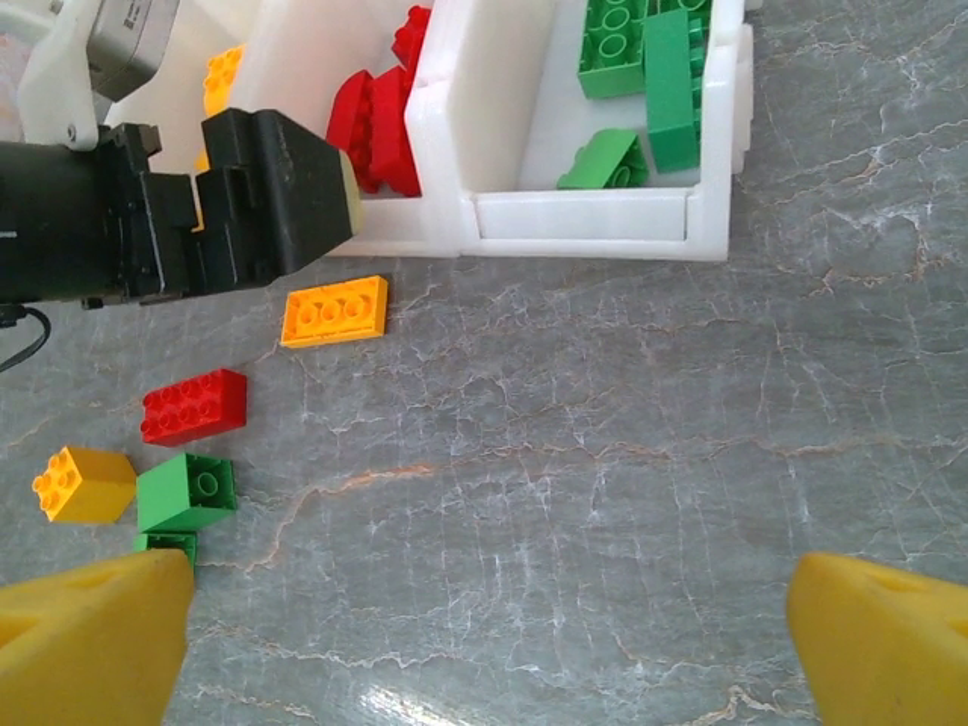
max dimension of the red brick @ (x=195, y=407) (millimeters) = 68
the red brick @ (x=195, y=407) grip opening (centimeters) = 4
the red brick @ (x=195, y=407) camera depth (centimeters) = 34
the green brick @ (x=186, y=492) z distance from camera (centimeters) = 31
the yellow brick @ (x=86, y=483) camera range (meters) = 0.34
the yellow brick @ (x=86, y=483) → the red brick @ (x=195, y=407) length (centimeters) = 8
